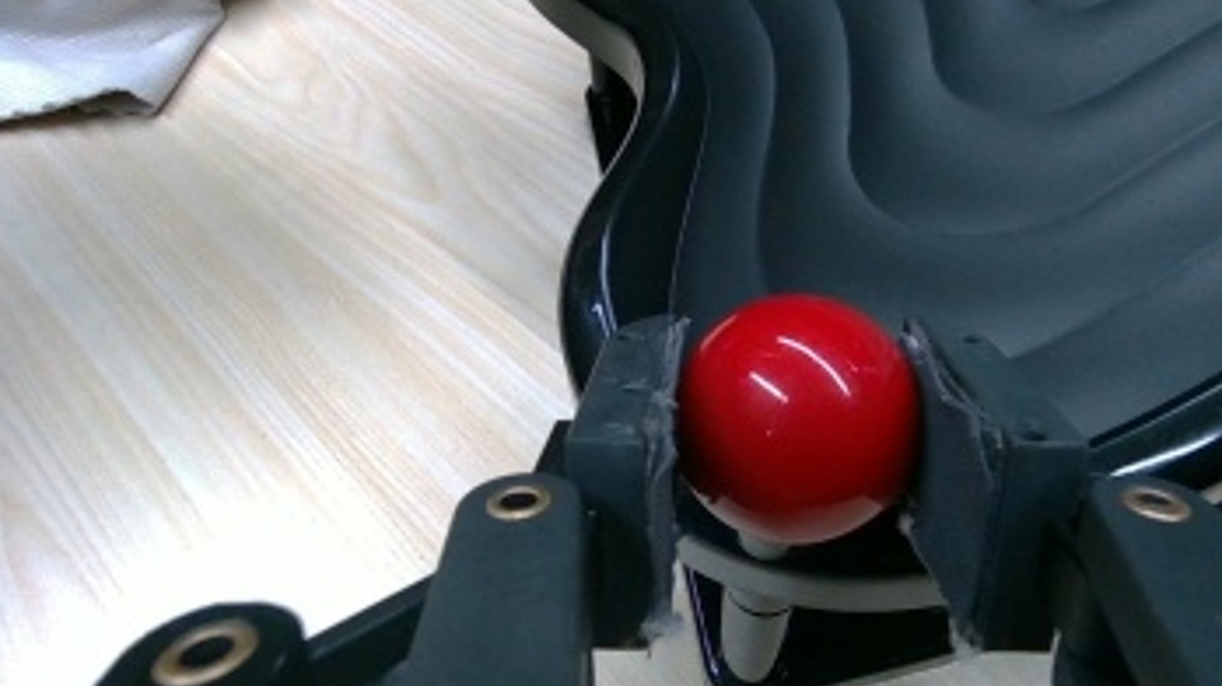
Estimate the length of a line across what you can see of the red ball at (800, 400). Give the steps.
Physical span ~ 3.1 cm
Edge pixels: (800, 295), (800, 544)
Span in the image = 544 - 295 = 249 px
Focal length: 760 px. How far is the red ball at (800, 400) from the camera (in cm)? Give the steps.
Distance from the camera = focal length * physical span / span in the image = 760 * 3.1 / 249 = 9.5 cm
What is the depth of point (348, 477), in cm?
24.1
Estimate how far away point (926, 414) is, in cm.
9.2
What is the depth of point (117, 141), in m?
0.335
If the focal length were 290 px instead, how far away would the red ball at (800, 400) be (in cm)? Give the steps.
Distance from the camera = focal length * physical span / span in the image = 290 * 3.1 / 249 = 3.6 cm
